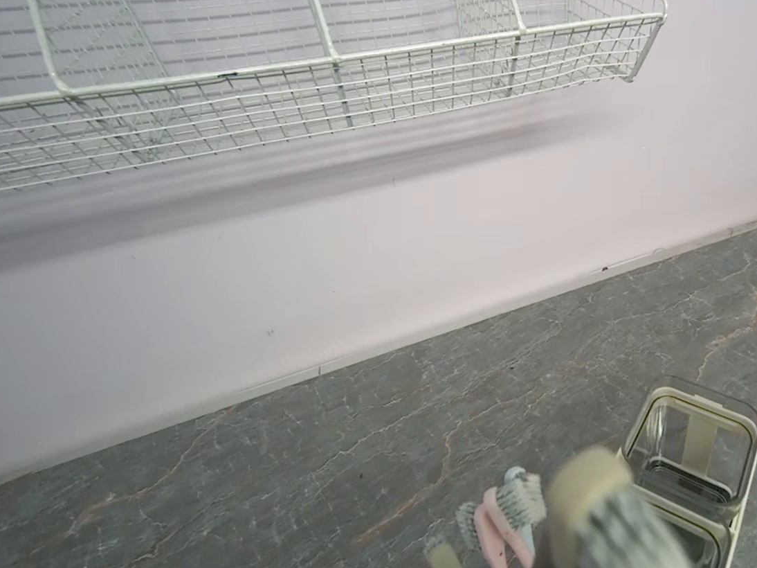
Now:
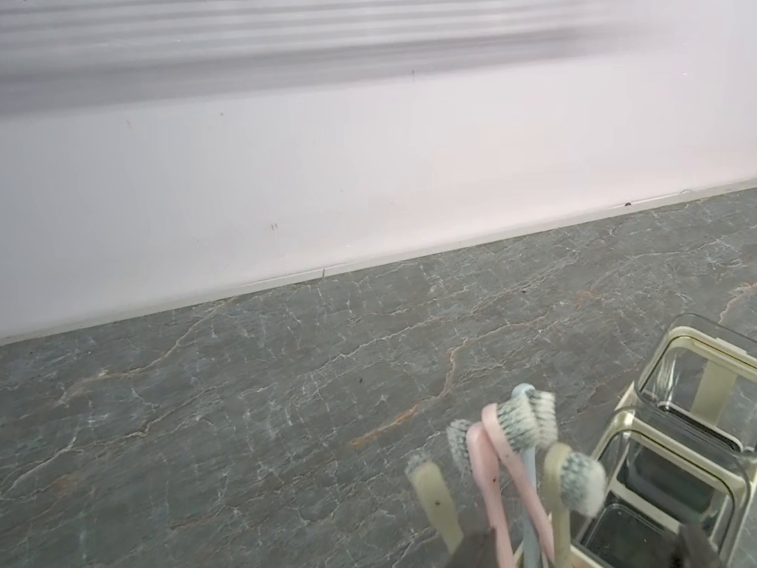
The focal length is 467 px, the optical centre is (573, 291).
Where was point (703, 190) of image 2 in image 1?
[674, 247]
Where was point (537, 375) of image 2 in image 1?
[530, 450]
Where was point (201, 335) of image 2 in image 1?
[205, 447]
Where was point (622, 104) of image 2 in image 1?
[588, 182]
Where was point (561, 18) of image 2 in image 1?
[524, 117]
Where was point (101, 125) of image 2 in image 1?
[108, 263]
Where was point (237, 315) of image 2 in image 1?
[239, 423]
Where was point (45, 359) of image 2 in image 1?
[54, 489]
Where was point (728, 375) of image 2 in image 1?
[709, 428]
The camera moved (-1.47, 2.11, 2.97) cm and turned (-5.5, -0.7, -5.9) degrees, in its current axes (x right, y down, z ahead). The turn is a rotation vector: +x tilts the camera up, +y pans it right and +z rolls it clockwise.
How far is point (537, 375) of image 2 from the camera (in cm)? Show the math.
In image 1: (530, 450)
Lens distortion: small, but non-square pixels can throw off triangulation
Depth by eye ≈ 39.8 cm
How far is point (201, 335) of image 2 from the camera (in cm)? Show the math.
In image 1: (205, 447)
Lens distortion: small, but non-square pixels can throw off triangulation
Depth by eye ≈ 41.3 cm
